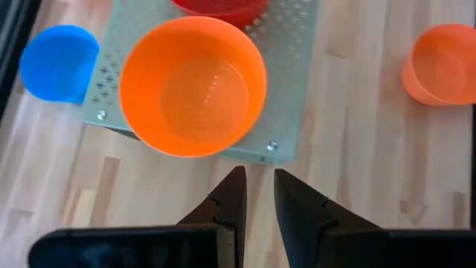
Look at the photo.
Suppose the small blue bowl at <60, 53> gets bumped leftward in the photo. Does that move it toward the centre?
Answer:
No
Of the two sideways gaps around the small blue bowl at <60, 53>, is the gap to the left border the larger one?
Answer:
No
